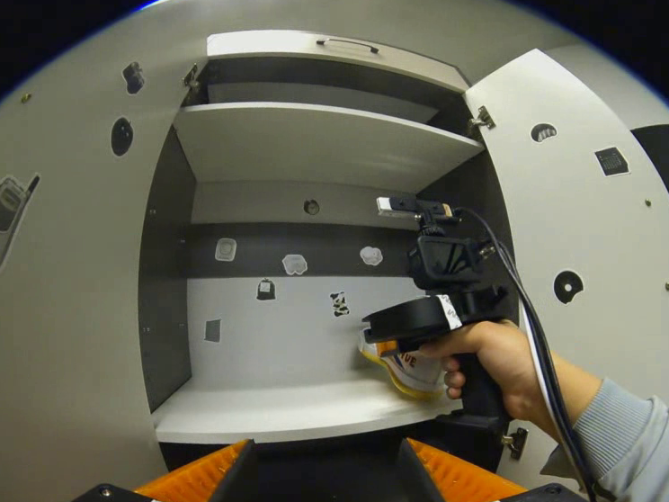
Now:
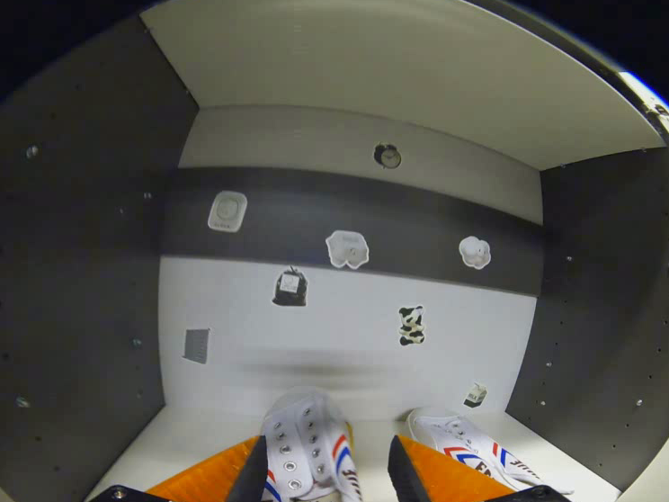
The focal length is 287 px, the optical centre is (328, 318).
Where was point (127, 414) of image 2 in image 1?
[175, 367]
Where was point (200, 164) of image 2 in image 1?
[204, 221]
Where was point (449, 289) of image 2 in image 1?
[358, 279]
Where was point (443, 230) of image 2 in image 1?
[350, 246]
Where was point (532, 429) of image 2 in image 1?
hidden
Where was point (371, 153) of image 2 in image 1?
[302, 206]
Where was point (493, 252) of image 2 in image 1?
[383, 253]
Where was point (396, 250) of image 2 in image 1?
[323, 261]
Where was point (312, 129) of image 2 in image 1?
[266, 197]
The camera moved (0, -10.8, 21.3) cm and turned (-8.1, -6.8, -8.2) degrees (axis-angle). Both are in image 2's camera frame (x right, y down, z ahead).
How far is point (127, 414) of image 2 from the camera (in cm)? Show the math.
Same point in image 1: (175, 367)
Lens distortion: too large to triangulate
Depth ≈ 21.3 cm
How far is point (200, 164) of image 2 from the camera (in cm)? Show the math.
Same point in image 1: (204, 221)
Lens distortion: too large to triangulate
Depth ≈ 25.0 cm
